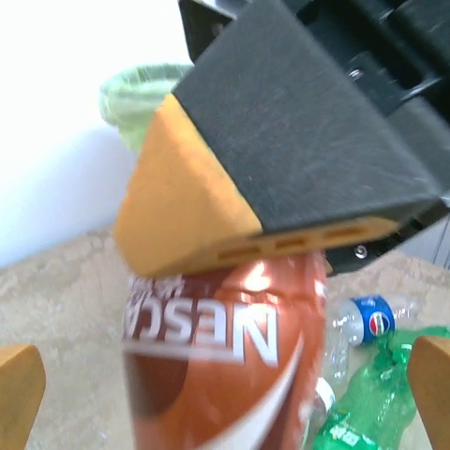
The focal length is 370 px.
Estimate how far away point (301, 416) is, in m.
0.089
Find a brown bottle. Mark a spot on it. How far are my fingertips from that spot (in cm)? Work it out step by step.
Where the fingertips would meet: at (222, 355), depth ~ 9.4 cm
Brown bottle: at (224, 344), depth ~ 8.3 cm
Forward = object depth - fingertip depth = 8.3 - 9.4 = -1.1 cm
Right of the fingertips ~ 0.0 cm
Down from the fingertips ~ -0.7 cm
Total distance = sqrt(forward**2 + right**2 + down**2) = sqrt((-1.1)**2 + 0.0**2 + (-0.7)**2) = 1.3 cm
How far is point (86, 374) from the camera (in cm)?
41.9
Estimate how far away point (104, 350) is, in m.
0.451
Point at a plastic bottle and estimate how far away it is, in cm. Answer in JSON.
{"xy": [359, 319], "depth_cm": 43.2}
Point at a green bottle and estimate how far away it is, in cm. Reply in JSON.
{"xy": [369, 417], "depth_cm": 31.9}
